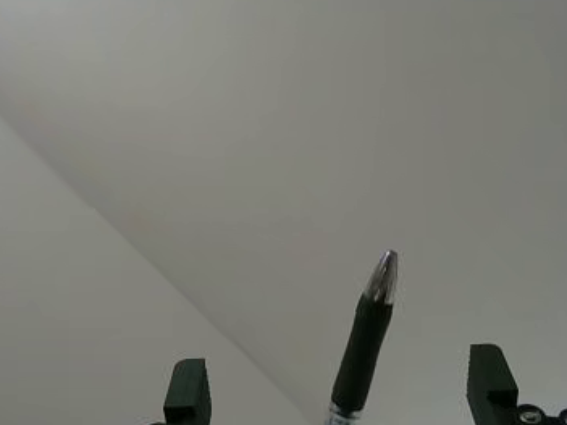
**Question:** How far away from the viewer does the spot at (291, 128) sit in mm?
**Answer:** 465 millimetres

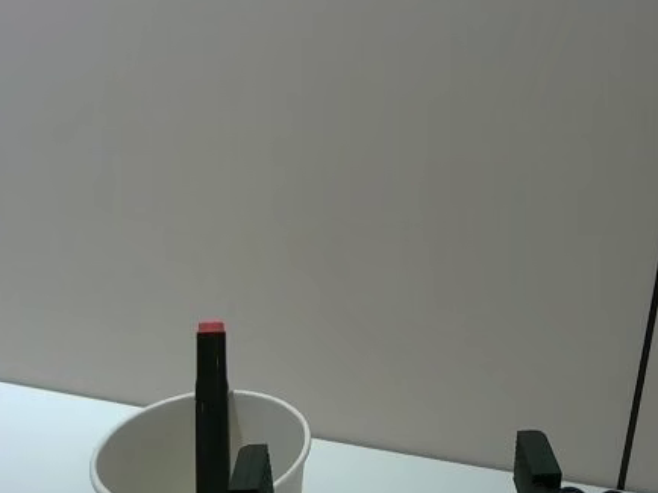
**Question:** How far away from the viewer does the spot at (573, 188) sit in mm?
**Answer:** 327 millimetres

